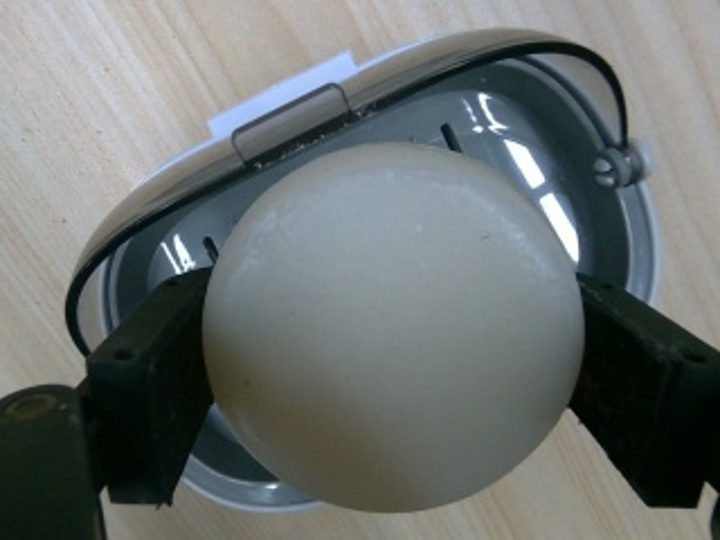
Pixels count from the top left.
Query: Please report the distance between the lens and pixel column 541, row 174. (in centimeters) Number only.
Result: 13.6
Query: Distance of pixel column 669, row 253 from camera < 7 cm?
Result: No
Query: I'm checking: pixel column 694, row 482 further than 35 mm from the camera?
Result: Yes
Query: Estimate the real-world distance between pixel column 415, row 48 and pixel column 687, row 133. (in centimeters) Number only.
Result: 9.0
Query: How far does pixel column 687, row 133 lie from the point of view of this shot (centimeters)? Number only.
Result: 15.5
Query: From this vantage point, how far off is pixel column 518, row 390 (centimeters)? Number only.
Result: 8.0
